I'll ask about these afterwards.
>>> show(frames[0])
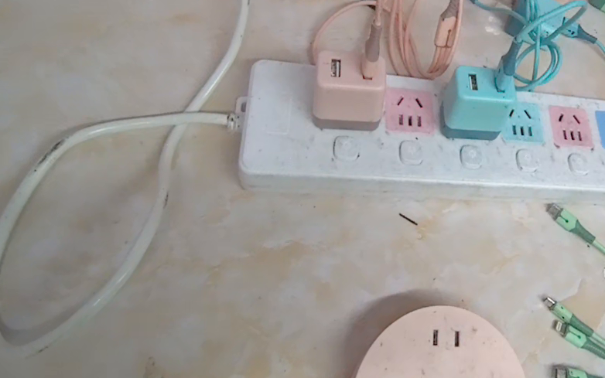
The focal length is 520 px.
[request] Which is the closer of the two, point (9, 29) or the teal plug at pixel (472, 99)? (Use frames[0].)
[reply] the teal plug at pixel (472, 99)
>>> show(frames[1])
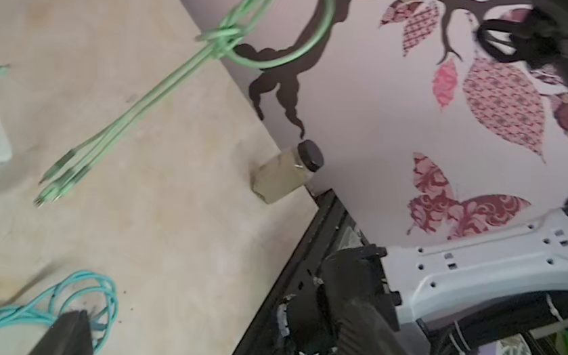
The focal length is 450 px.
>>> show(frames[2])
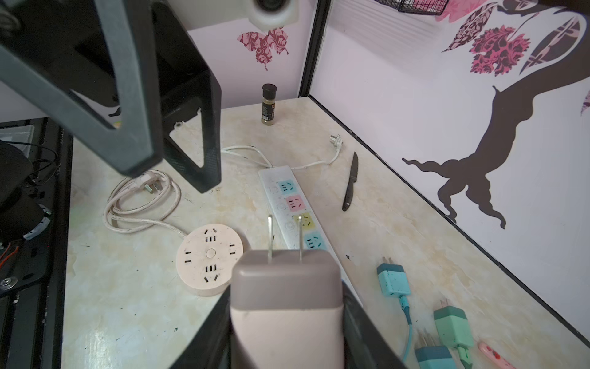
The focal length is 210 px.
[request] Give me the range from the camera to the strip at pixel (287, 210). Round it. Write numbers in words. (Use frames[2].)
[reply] forty-one centimetres
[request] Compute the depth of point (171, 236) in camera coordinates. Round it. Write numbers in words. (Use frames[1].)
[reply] fifty-three centimetres
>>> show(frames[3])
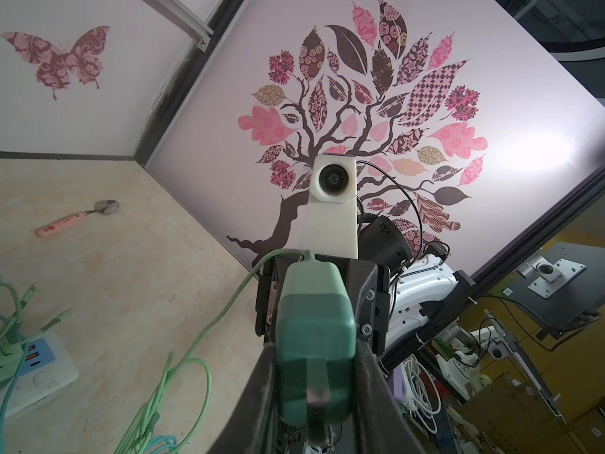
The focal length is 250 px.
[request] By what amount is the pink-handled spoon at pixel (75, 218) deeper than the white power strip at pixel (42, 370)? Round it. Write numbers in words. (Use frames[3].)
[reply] twenty centimetres
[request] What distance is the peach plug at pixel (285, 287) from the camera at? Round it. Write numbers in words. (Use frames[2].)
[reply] eight centimetres
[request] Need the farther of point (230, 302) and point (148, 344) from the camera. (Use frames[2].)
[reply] point (148, 344)
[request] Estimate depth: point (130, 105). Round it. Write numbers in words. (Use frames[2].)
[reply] eight centimetres
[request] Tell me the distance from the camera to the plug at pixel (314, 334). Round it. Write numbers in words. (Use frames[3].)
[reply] eight centimetres
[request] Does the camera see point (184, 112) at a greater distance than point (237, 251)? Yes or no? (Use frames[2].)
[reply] no
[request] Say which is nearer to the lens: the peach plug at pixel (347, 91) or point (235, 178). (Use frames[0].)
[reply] the peach plug at pixel (347, 91)
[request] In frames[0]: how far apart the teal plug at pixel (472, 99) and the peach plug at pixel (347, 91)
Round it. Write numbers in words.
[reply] eight centimetres
